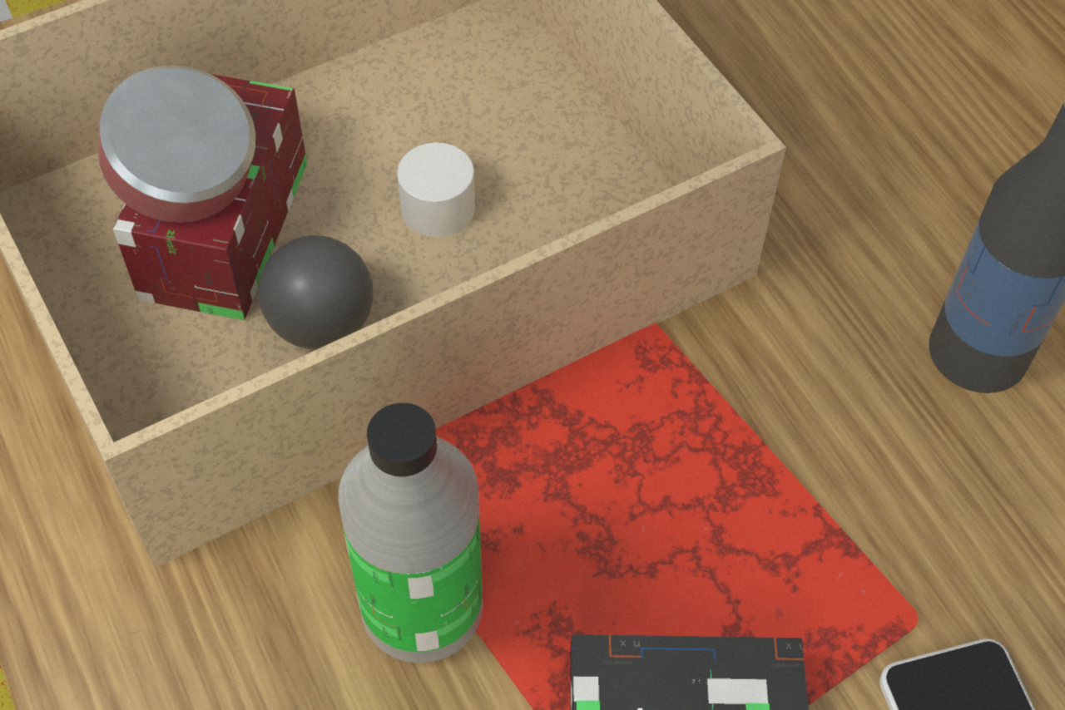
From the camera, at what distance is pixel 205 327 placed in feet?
2.950

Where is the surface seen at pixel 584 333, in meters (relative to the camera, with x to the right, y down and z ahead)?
(0.030, -0.012, 0.870)

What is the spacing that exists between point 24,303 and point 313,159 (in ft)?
0.664

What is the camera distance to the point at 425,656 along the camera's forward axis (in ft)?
2.551

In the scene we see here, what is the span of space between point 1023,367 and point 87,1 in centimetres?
59.1

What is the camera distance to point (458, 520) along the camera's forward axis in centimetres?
68.1

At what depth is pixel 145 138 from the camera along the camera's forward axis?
822 mm

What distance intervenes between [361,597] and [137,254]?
0.258m

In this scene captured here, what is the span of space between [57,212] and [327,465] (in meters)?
0.267

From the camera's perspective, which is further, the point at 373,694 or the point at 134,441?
the point at 373,694

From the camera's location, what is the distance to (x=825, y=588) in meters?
0.811

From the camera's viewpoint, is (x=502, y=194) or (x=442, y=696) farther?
(x=502, y=194)

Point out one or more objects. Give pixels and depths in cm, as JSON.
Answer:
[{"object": "ball", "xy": [315, 291], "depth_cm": 84.1}, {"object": "cylinder", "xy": [436, 189], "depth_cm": 91.3}]

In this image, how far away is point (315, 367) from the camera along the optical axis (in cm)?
75.0

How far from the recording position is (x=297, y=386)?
75.4 centimetres

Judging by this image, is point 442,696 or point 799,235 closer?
point 442,696

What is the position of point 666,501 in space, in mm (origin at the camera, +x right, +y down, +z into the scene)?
(75, 82, 839)

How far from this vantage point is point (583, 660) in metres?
0.760
